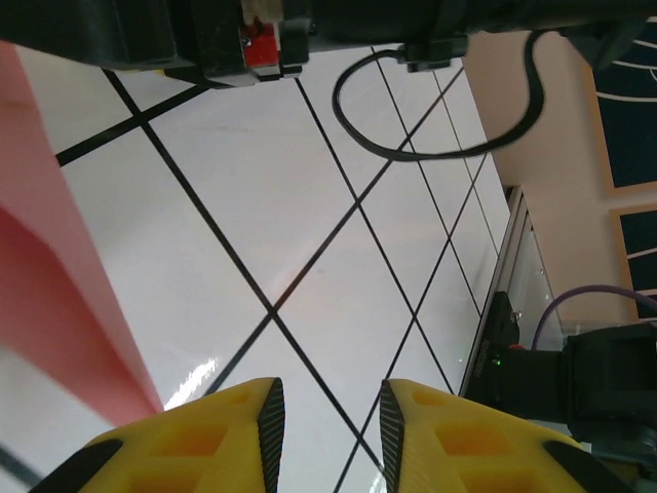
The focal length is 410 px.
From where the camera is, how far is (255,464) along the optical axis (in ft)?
0.211

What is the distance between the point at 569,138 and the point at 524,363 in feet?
1.070

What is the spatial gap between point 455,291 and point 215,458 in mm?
334

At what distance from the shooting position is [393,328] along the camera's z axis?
0.908ft

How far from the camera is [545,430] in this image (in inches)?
2.59

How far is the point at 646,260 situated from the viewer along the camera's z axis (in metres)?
0.576

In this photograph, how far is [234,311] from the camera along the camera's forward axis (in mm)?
177

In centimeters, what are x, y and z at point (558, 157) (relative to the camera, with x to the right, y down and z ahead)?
(31.4, -12.3, 54.4)

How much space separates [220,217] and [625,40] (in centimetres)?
15.3

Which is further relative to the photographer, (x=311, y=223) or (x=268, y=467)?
(x=311, y=223)

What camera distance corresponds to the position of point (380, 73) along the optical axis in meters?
0.302

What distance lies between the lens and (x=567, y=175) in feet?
1.817

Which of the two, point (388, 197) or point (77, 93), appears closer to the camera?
point (77, 93)

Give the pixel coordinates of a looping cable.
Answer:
[411,113]

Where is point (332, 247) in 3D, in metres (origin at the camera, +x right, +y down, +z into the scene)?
(0.003, -0.001, 0.234)

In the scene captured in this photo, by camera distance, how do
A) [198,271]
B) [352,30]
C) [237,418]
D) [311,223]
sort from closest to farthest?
[237,418] < [352,30] < [198,271] < [311,223]

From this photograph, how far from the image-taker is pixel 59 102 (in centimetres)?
13.2

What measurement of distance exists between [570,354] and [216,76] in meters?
0.370
